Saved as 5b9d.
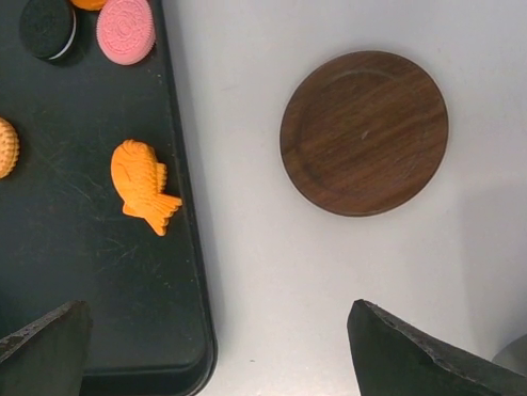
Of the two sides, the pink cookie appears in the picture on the left.
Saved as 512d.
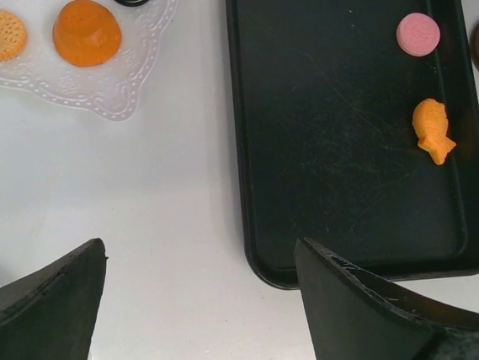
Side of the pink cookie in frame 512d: right.
